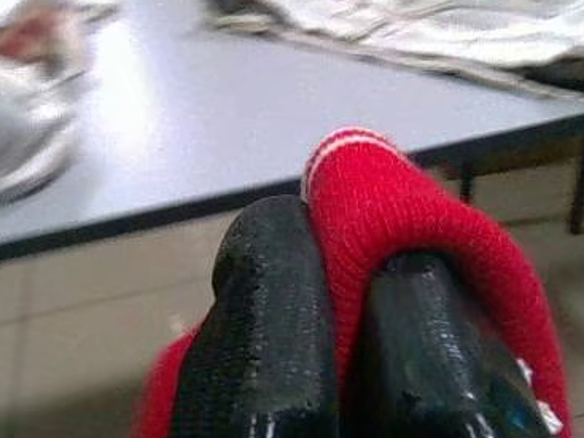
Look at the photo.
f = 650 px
> Which object has the greater depth, the red cloth at (x=395, y=220) or pixel (x=2, y=209)?
Pixel (x=2, y=209).
> How far away from the viewer does pixel (x=150, y=195) sit? (in centimetres)
Roughly 36.4 centimetres.
> Length of the straight line joining the red cloth at (x=395, y=220) and pixel (x=295, y=238)? (in centimetres)
Roughly 1.1 centimetres.
> How far apart are pixel (x=2, y=209) and pixel (x=150, y=195) in real space, point to point? (in centimetres)
Roughly 8.4 centimetres.
> Does pixel (x=548, y=367) lie beyond 4.3 centimetres of the camera? Reply YES or NO.
YES.
> Who is nearer to the camera, pixel (x=295, y=238) or pixel (x=5, y=187)?
Pixel (x=295, y=238).
> Work out how far pixel (x=479, y=298) is from the camera's viewpoint. (in centimetres)
Roughly 7.1 centimetres.
> Is pixel (x=18, y=46) less than 90 centimetres out from the lens? Reply YES or NO.
YES.
